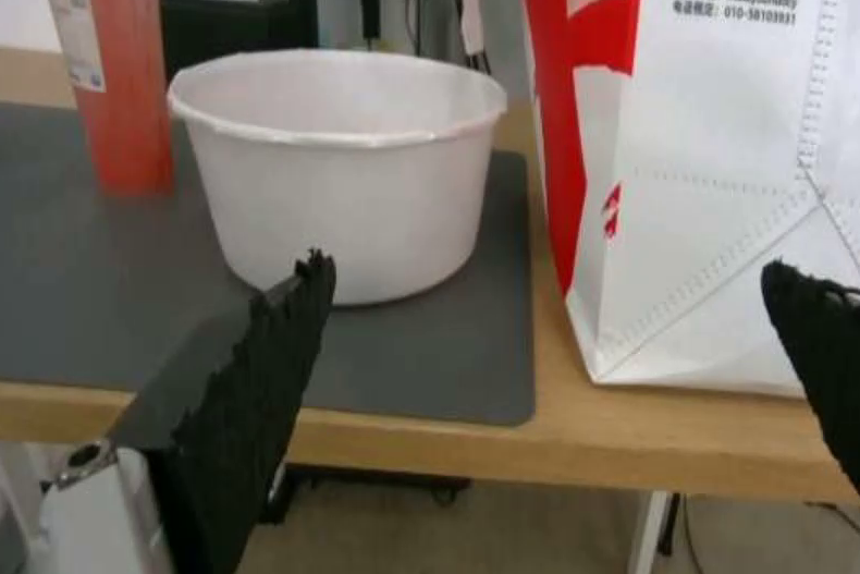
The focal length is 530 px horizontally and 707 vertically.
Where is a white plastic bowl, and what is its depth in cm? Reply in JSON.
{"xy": [347, 154], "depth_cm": 29.2}
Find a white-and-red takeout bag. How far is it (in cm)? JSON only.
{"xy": [783, 70], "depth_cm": 24.5}
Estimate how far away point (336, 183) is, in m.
0.299
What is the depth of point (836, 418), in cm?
10.1
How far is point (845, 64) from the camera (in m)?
0.241
